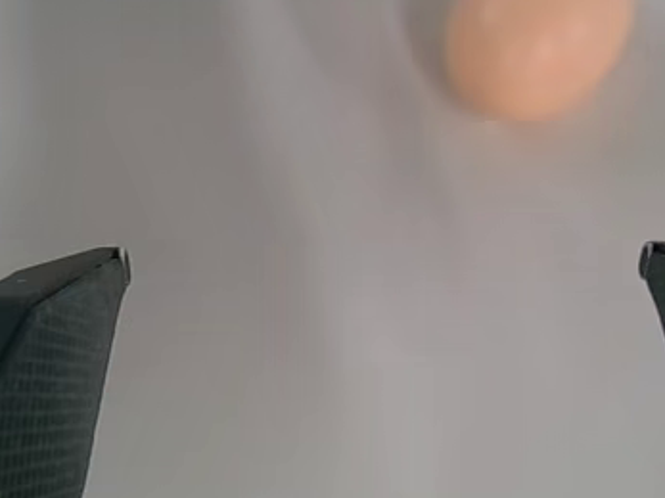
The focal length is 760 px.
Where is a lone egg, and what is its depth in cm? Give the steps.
Position in the image: (539, 20)
Opposite edges: (443, 22), (633, 22)
Size in the image = 633 − 443 = 190 px
Physical size ≈ 4.8 cm
Depth = focal length × physical size ÷ size in the image = 760 × 4.8 ÷ 190 = 19.2 cm
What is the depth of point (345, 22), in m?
0.214
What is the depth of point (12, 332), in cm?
7.0
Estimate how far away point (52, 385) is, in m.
0.077
